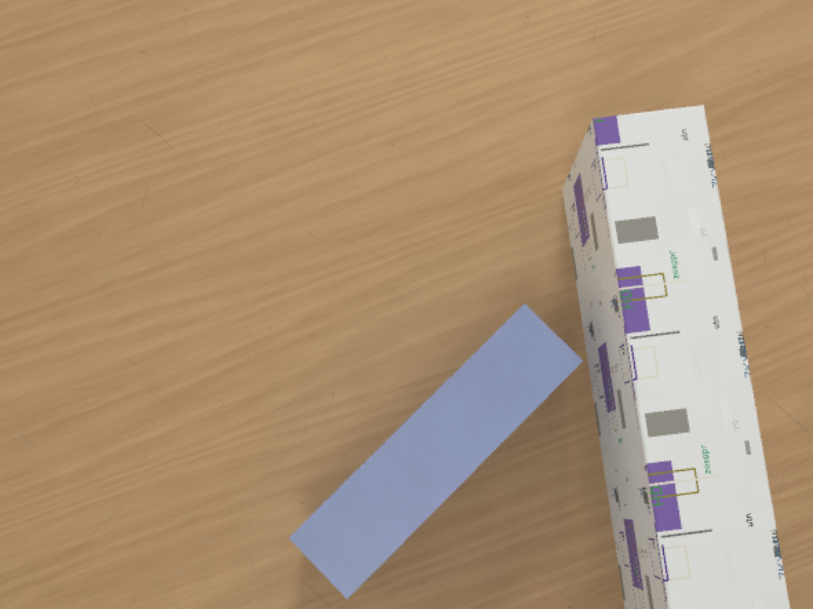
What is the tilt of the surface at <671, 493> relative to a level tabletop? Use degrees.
0
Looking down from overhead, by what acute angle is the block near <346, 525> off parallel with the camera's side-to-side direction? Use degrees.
45
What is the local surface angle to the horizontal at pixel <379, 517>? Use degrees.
0
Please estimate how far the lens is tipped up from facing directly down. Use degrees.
9
